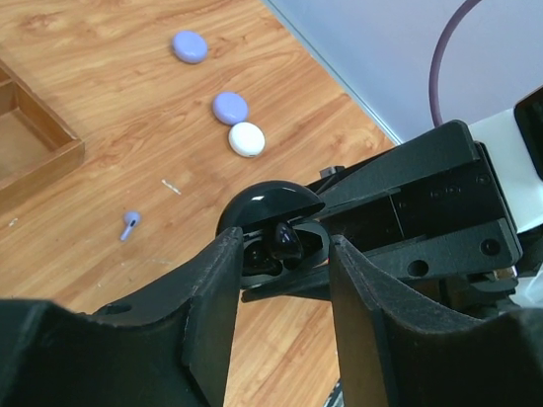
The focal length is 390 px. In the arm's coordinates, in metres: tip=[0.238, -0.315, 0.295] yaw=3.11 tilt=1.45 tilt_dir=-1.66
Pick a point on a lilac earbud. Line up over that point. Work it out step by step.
Lilac earbud: pixel (132, 217)
Spot straight below the gripper: (153, 351)
Offset right in the picture ≈ -0.049 m
Offset up in the picture ≈ 0.125 m
Picture right, in the arm's axes = (cos(yaw), sin(yaw)) = (cos(3.11), sin(3.11)) = (-1.000, 0.032)
Picture up, in the arm's axes = (-sin(yaw), cos(yaw)) = (-0.032, -1.000)
Move = offset right * picture right + offset up * picture up = -0.049 * (-1.000, 0.032) + 0.125 * (-0.032, -1.000) = (0.045, -0.127) m
Target = tip + move = (0.238, -0.315) + (0.045, -0.127) = (0.283, -0.442) m
Length of the move = sqrt(0.045^2 + (-0.127)^2) = 0.135 m
Lined up already (within 0.02 m)? 0.135 >= 0.02, so no
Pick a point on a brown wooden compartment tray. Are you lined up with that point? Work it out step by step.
Brown wooden compartment tray: pixel (18, 146)
Spot straight below the gripper: (153, 351)
Offset right in the picture ≈ -0.173 m
Offset up in the picture ≈ 0.173 m
Picture right, in the arm's axes = (cos(yaw), sin(yaw)) = (cos(3.11), sin(3.11)) = (-1.000, 0.032)
Picture up, in the arm's axes = (-sin(yaw), cos(yaw)) = (-0.032, -1.000)
Move = offset right * picture right + offset up * picture up = -0.173 * (-1.000, 0.032) + 0.173 * (-0.032, -1.000) = (0.167, -0.179) m
Target = tip + move = (0.238, -0.315) + (0.167, -0.179) = (0.405, -0.494) m
Length of the move = sqrt(0.167^2 + (-0.179)^2) = 0.245 m
Lined up (within 0.02 m)? 0.245 >= 0.02, so no
